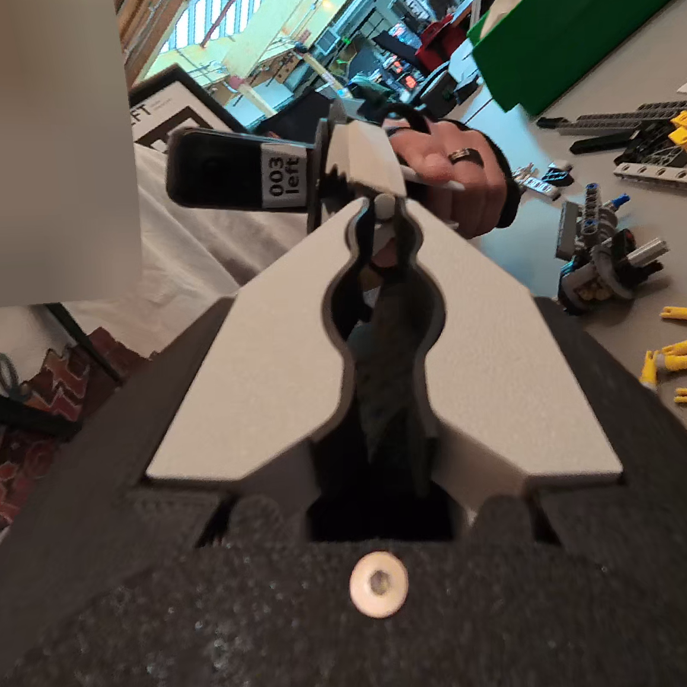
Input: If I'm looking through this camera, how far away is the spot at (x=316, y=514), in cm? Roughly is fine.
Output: It's roughly 28 centimetres from the lens.
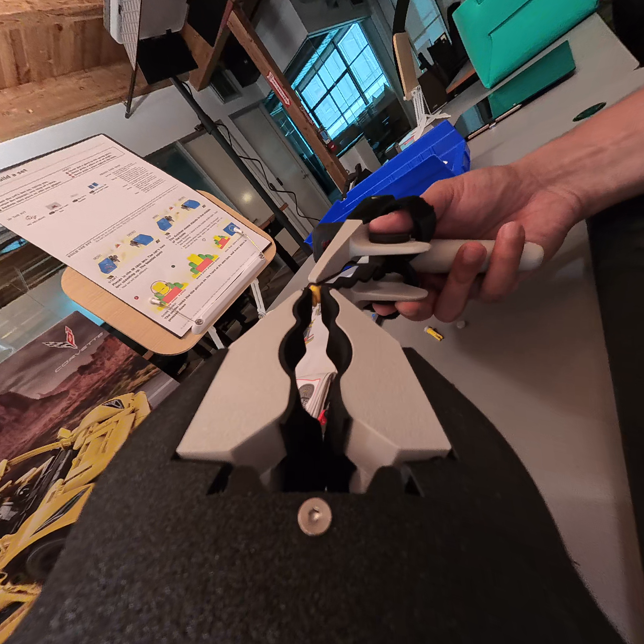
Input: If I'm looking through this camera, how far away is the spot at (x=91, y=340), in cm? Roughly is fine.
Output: It's roughly 37 centimetres from the lens.
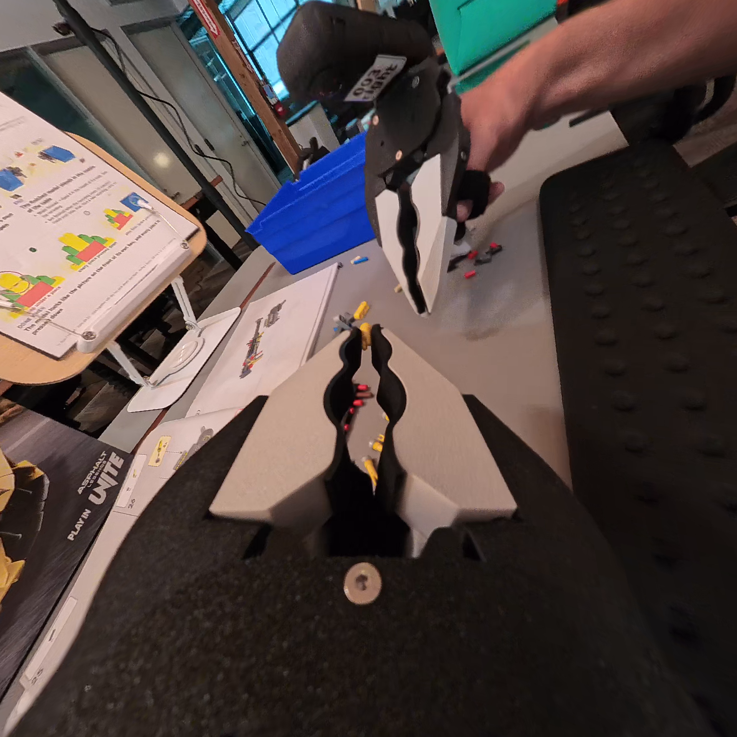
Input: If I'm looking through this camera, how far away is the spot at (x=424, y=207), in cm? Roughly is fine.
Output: It's roughly 22 centimetres from the lens.
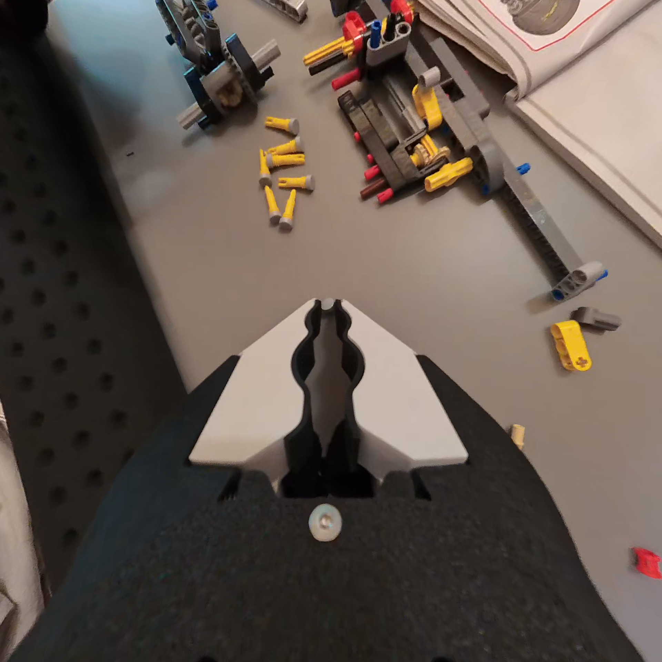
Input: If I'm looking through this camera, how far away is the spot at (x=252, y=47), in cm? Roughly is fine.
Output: It's roughly 18 centimetres from the lens.
